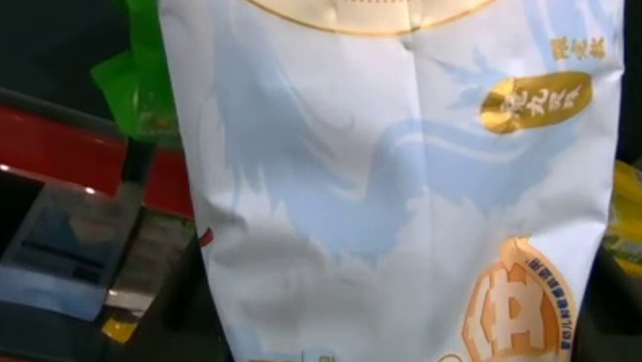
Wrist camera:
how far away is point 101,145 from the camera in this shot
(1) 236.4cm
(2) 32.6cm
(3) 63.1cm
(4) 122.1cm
2

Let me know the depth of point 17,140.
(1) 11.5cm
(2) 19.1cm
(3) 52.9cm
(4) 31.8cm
4

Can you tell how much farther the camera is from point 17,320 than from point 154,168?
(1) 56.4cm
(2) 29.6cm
2

